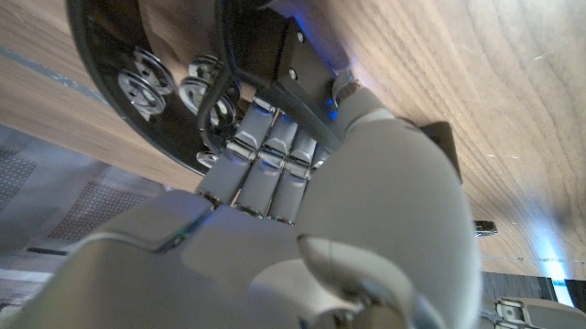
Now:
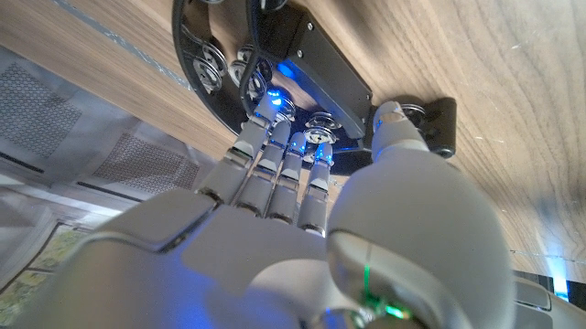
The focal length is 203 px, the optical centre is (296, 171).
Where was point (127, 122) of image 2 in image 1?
[94, 168]
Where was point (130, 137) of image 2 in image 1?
[97, 186]
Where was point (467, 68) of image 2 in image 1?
[481, 84]
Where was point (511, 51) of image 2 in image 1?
[534, 62]
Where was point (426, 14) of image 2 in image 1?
[434, 28]
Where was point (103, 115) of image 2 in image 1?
[64, 165]
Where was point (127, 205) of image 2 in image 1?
hidden
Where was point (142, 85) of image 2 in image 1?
[105, 129]
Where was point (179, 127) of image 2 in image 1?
[153, 169]
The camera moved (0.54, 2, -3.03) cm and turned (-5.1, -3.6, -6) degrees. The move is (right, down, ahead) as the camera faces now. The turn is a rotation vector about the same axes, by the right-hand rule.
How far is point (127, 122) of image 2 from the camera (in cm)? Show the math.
Match in image 1: (94, 168)
Lens distortion: small
Without the rotation = (94, 168) rotated by (5.1, 3.6, 6) degrees = (118, 131)
Disparity in x = 118 - 127 = -9 px, too small to triangulate
Depth by eye ≈ 44.7 cm
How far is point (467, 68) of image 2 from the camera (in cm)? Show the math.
Match in image 1: (481, 84)
Lens distortion: small, but non-square pixels can throw off triangulation
Depth by eye ≈ 14.4 cm
